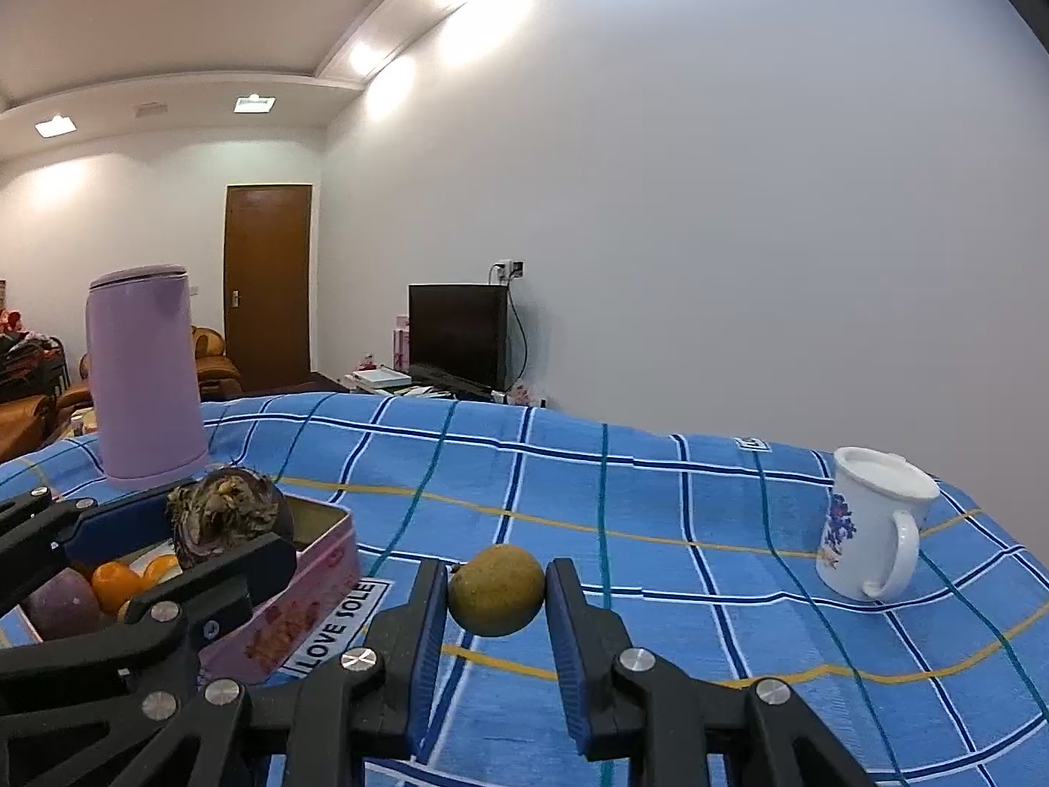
Is it correct to say that the small round yellow-green fruit seen at (496,594) sits farther from the camera than the white flowered mug?
no
If this scene were split into depth-ordered layers for compositing, would the layer for the white flowered mug sit above the layer for the small round yellow-green fruit seen at (496,594)?
no
If the white flowered mug were pushed toward the right edge of the photo, would it get horizontally farther from the lilac kettle?
yes
If a person described the white flowered mug as being to the left of the small round yellow-green fruit seen at (496,594) here, did they get it right?
no
After rotating the image a quarter turn to the right, would the lilac kettle sit below or above the small round yellow-green fruit seen at (496,594)?
above
If a horizontal line swept down the image from its top edge, which would it touch first, the small round yellow-green fruit seen at (496,594) or the lilac kettle?
the lilac kettle
